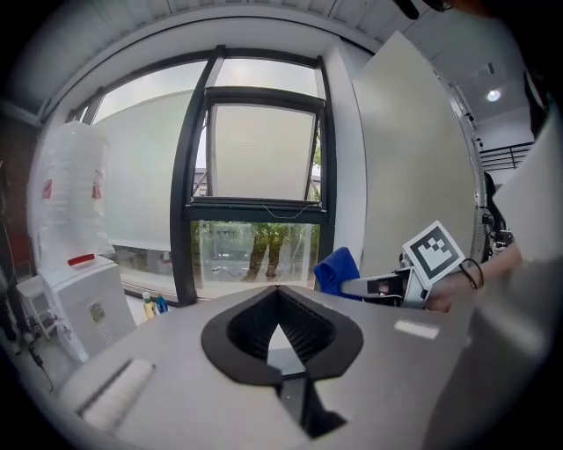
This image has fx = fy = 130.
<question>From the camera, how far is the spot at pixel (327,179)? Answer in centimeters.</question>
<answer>78.9</answer>
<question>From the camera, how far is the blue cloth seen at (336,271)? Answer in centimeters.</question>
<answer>20.9</answer>
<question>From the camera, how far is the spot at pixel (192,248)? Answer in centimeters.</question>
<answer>78.3</answer>
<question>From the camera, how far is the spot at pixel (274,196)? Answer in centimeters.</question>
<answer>103.1</answer>
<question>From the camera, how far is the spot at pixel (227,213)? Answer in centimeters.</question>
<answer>72.1</answer>
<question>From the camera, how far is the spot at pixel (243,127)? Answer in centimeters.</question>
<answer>83.3</answer>
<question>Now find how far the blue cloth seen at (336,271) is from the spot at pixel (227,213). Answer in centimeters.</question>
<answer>66.0</answer>
